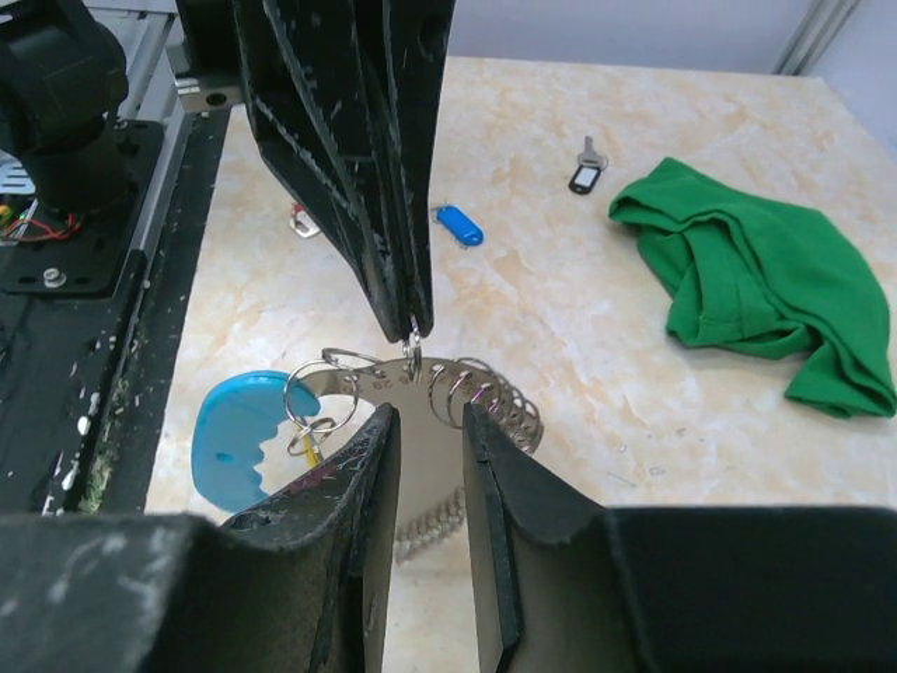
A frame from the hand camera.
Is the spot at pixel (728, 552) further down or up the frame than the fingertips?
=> down
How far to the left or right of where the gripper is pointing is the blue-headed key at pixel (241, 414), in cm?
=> left by 6.5
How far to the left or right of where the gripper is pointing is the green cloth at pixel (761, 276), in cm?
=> right by 23.8
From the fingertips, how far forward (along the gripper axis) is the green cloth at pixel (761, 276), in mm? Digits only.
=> 217
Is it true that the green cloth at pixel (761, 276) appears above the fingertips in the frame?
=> yes
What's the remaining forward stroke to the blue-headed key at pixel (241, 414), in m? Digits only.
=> 0.019
